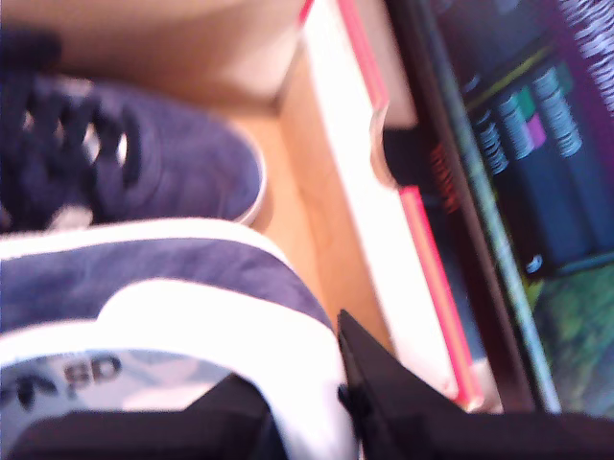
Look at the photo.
- What's the depth to the spot at pixel 336,283?
- Roughly 25.6 cm
- Checking: how far is the spot at pixel 493,354 from the spot at pixel 405,138?
- Roughly 10.1 cm
- Estimate how far from the lens the spot at pixel 304,264 is.
- Roughly 27.7 cm
- what's the real distance the spot at pixel 452,72 to the spot at pixel 336,283
- Roughly 12.8 cm
